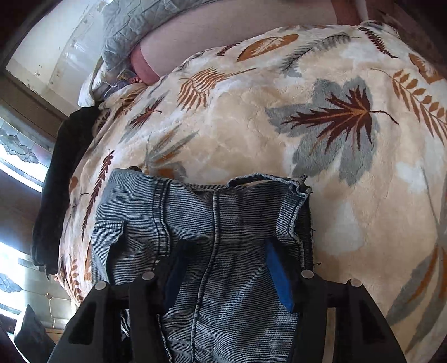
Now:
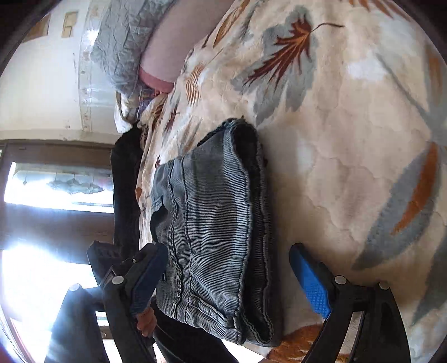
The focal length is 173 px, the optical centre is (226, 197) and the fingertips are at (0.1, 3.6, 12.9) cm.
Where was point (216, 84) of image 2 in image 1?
[245, 104]
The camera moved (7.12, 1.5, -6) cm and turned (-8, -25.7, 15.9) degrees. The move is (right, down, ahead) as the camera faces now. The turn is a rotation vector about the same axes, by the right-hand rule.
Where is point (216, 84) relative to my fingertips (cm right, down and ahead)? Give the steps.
Match in image 1: (245, 104)
Lens distortion: large, but it mostly cancels out here
Corrected for the turn = (245, 104) rotated by (8, 25.7, -15.9) degrees = (300, 40)
Disparity in x = 300 - 216 = 84 px
Pixels from centre = 300 - 226 = 74 px
Depth = (focal length * move right - pixels from centre * move ahead) / disparity = (173 * 7.12 - 74 * (-6)) / 84 = (1231.76 - (-444)) / 84 = 1675.76 / 84 = 19.9 cm
Right of the camera ≈ -1.3 cm
Down from the camera ≈ -15.4 cm
From the fingertips = (right, down, depth) - fingertips = (-1.3, -15.4, 19.9) - (0.1, 3.6, 12.9) = (-1.4, -19.0, 7.0) cm
Between the fingers? no
